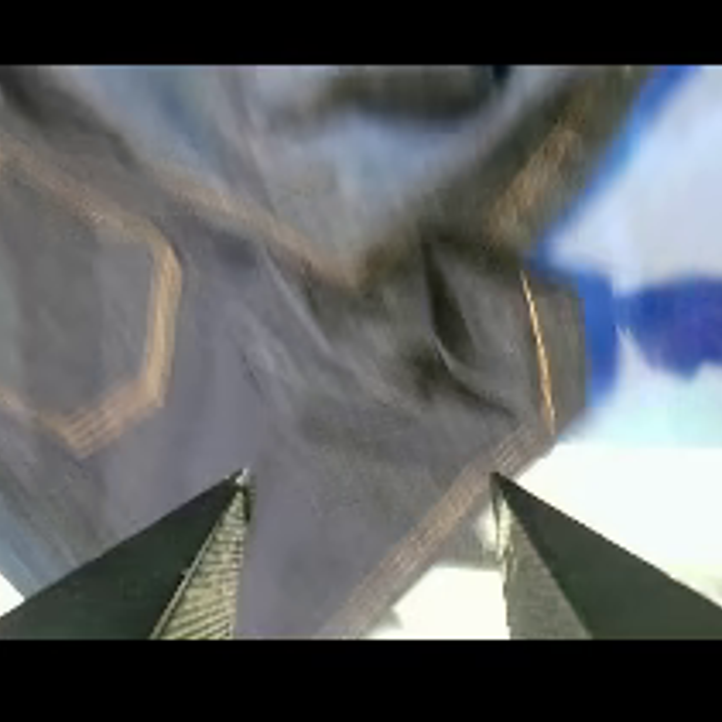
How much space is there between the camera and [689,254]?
235mm

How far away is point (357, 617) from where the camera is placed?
31.2cm

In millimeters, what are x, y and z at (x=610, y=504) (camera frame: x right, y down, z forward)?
(81, 47, 257)

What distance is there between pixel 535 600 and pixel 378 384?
0.503 ft

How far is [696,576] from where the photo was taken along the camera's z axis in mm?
248

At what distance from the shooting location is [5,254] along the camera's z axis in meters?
0.369

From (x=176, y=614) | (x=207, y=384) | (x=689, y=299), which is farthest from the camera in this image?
(x=207, y=384)

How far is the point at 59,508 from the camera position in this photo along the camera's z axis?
391 millimetres

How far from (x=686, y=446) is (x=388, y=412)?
100mm

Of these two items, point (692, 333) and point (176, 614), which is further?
point (692, 333)

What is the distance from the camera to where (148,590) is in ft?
0.371

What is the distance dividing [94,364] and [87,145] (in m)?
0.097

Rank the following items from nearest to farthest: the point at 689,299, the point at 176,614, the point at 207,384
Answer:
the point at 176,614, the point at 689,299, the point at 207,384

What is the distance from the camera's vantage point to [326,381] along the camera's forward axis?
30.0 centimetres

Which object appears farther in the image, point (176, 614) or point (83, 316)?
point (83, 316)

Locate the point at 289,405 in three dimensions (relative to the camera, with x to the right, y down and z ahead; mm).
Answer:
(-29, 18, 311)

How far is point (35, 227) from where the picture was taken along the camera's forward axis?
356 millimetres

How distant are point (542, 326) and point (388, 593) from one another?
0.397 feet

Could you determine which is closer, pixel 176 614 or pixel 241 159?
pixel 176 614

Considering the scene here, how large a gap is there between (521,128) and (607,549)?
157 millimetres

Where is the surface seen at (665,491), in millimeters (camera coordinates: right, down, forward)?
(94, 41, 248)

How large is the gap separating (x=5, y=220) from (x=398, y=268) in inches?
7.94

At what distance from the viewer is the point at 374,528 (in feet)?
0.988
